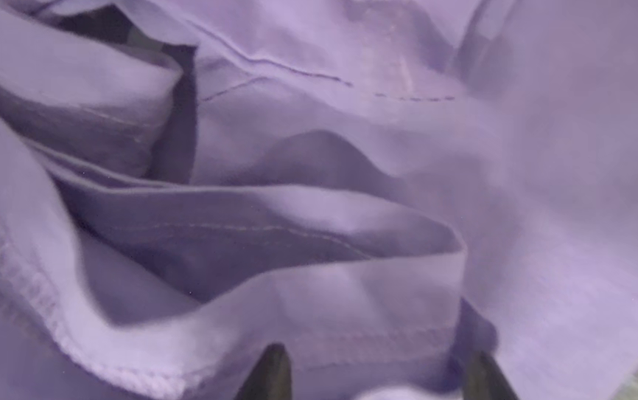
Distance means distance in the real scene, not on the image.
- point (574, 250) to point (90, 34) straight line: 128 millimeters.
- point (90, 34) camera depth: 117 millimeters.
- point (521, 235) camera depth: 127 millimeters.
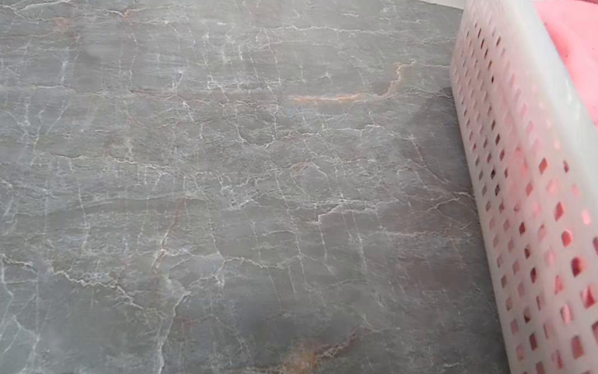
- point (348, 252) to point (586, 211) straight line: 105 millimeters.
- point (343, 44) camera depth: 331 millimeters.
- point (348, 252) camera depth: 212 millimeters.
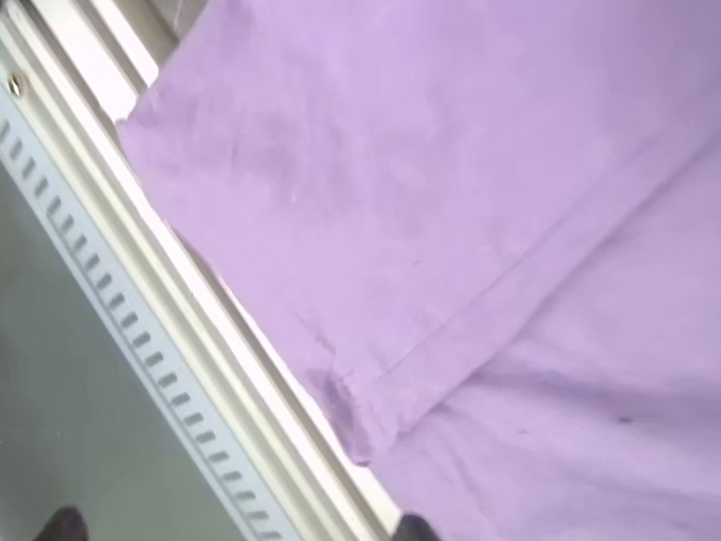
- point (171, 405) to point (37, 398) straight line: 129 millimeters.
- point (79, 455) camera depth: 382 millimeters.
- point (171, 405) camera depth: 313 millimeters.
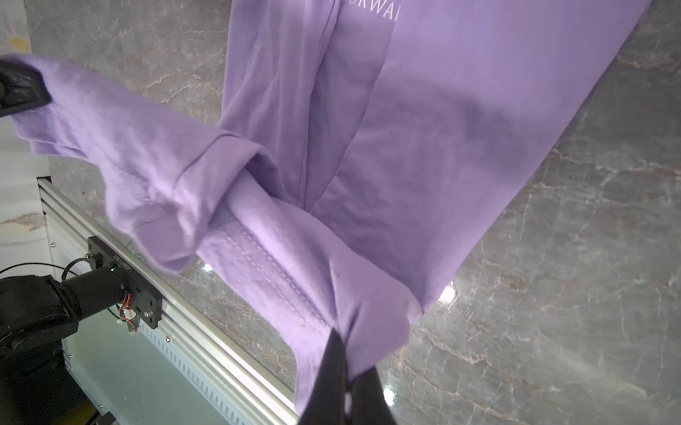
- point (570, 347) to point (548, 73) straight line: 166 millimeters.
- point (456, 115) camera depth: 159 millimeters.
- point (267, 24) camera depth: 202 millimeters.
